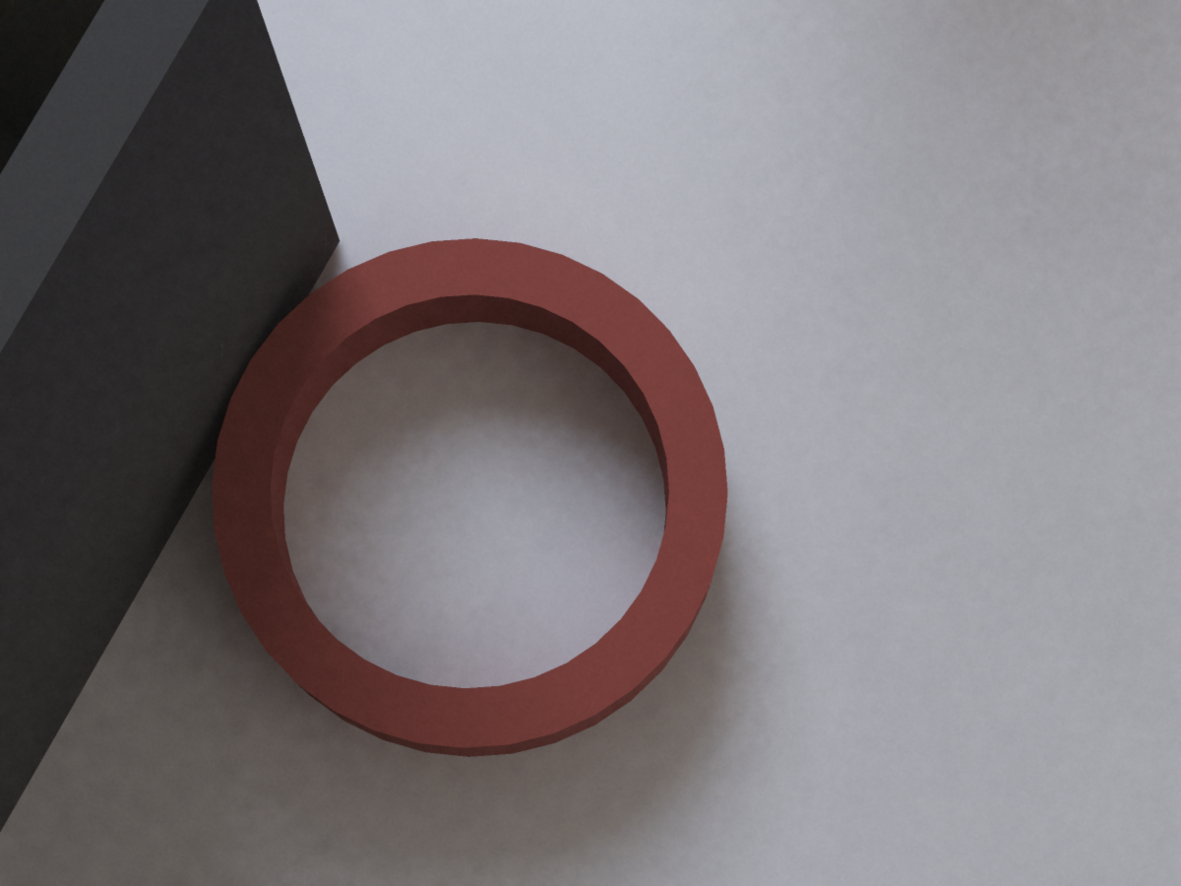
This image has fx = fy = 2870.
What is the depth value of the roll of tape @ (391,314)? A rough figure will do.

Roughly 22 inches from the viewpoint.

Would you mind estimating how wide the roll of tape @ (391,314) is? A rough figure will do.

Maybe 4 inches.

